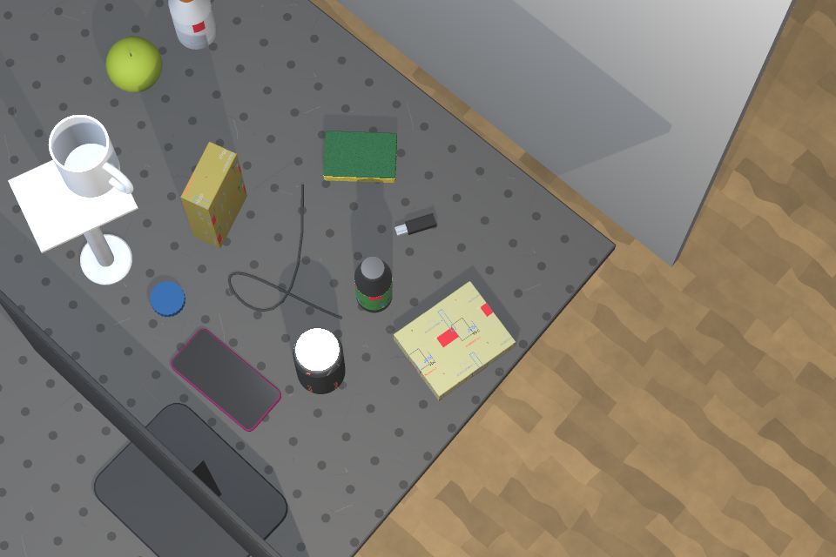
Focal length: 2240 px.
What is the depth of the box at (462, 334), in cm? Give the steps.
Real size ~ 12.8 cm
Edge pixels: (416, 367), (494, 312)
Size in the image = sqrt((494 - 416)**2 + (367 - 312)**2) = 95 px
Depth = focal length * real size / size in the image = 2240 * 12.8 / 95 = 301.8 cm
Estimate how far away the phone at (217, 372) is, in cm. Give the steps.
Real size ~ 14.5 cm
Edge pixels: (185, 345), (267, 414)
Size in the image = sqrt((267 - 185)**2 + (414 - 345)**2) = 107 px
Depth = focal length * real size / size in the image = 2240 * 14.5 / 107 = 303.6 cm
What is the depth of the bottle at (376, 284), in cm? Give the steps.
Real size ~ 4.6 cm
Edge pixels: (355, 284), (391, 284)
Size in the image = 391 - 355 = 36 px
Depth = focal length * real size / size in the image = 2240 * 4.6 / 36 = 286.2 cm
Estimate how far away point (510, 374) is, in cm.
390.4
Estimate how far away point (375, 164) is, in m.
3.036
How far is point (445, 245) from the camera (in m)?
3.036
